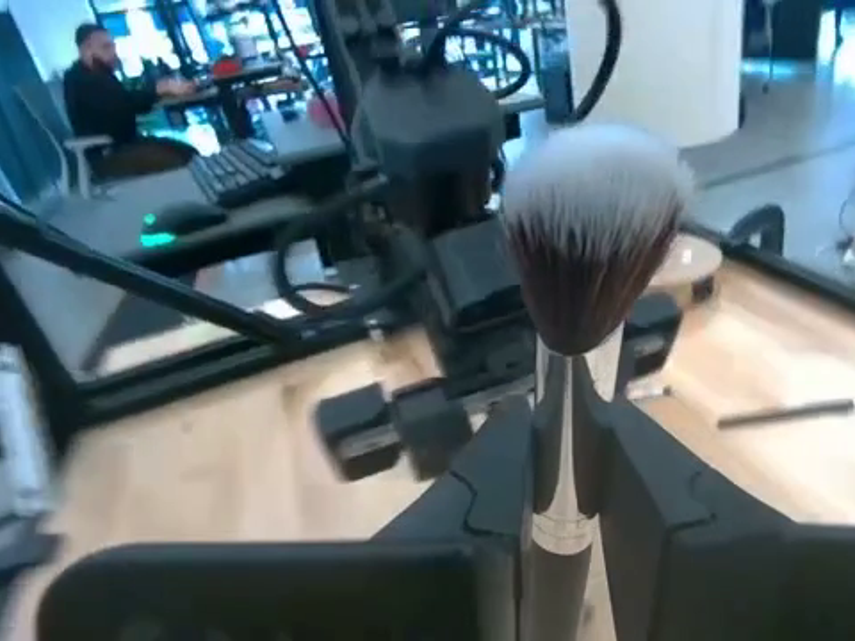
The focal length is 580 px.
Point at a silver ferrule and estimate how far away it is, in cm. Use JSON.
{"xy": [574, 381], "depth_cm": 10.0}
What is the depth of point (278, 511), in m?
0.441
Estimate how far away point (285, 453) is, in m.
0.500
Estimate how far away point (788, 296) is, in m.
0.601
